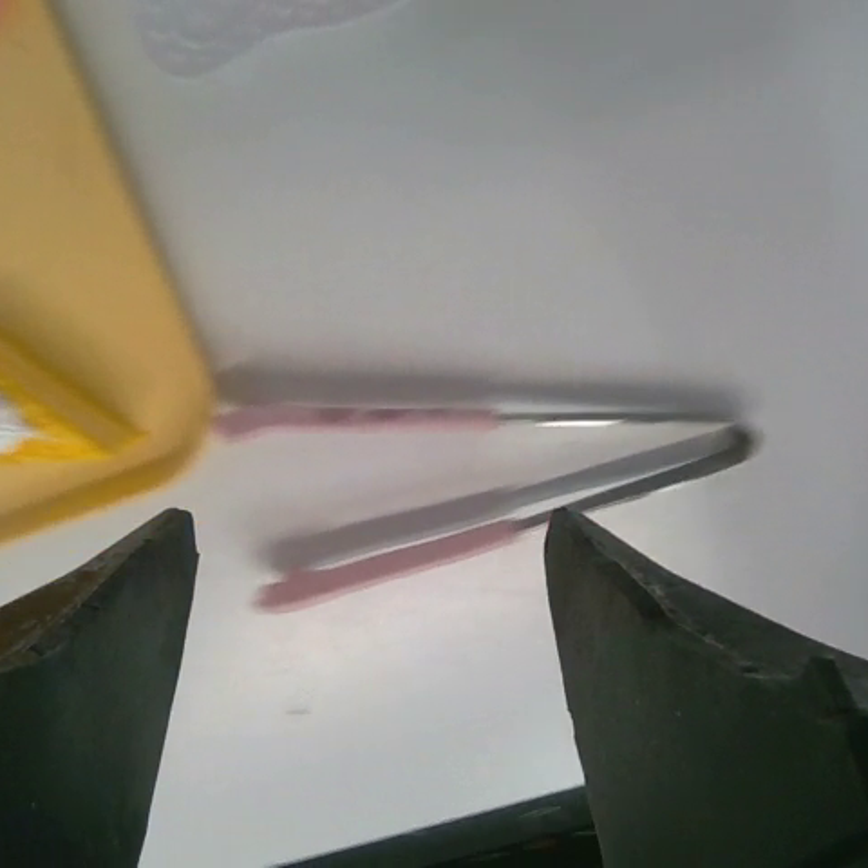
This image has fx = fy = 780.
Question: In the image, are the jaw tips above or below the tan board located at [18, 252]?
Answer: The jaw tips appear below the tan board located at [18, 252] in the image.

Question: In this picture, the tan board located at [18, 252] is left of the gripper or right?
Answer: I'd say left.

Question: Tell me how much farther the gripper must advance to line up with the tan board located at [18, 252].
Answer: That'd be 14 cm.

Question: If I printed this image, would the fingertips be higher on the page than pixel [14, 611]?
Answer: Yes.

